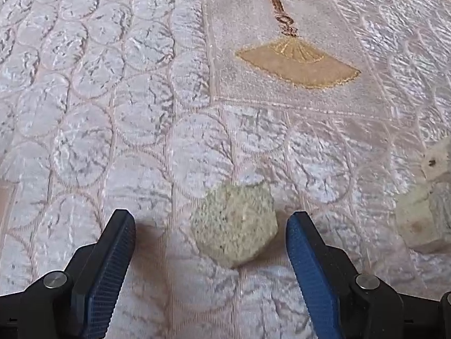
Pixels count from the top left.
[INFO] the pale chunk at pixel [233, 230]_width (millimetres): 31
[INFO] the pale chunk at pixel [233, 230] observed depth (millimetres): 112
